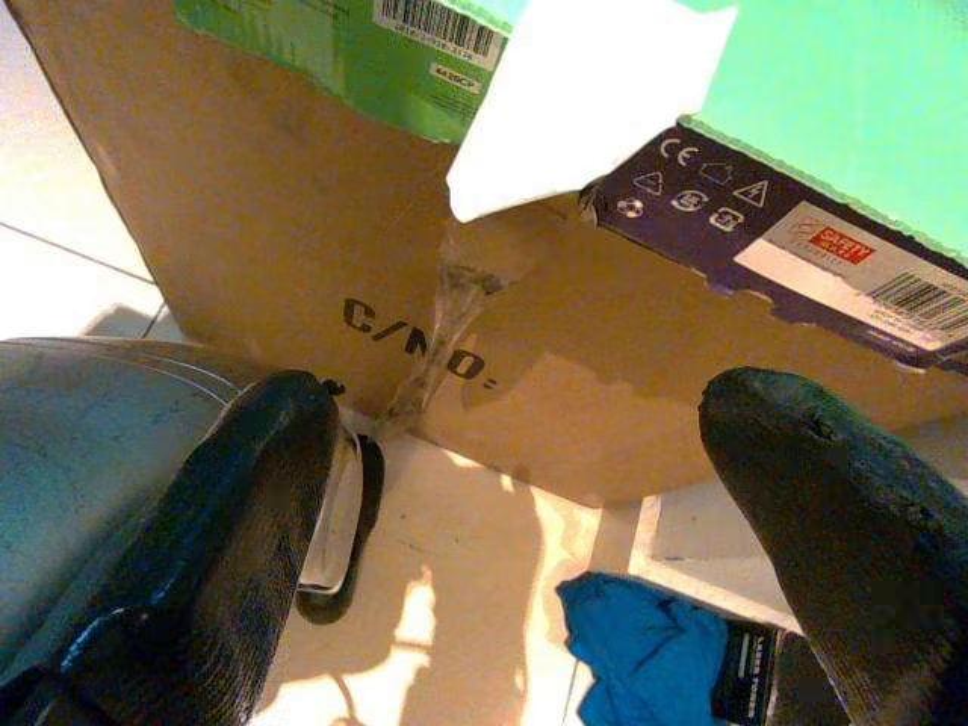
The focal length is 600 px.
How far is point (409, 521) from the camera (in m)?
0.64
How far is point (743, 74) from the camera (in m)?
0.14
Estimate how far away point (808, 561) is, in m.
0.08
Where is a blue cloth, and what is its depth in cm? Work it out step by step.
Pixel: (654, 649)
Endpoints: (569, 649), (725, 649)
Size in the image = 725 - 569 = 156 px
True size: about 15.6 cm
Depth = focal length * true size / size in the image = 600 * 15.6 / 156 = 60.0 cm
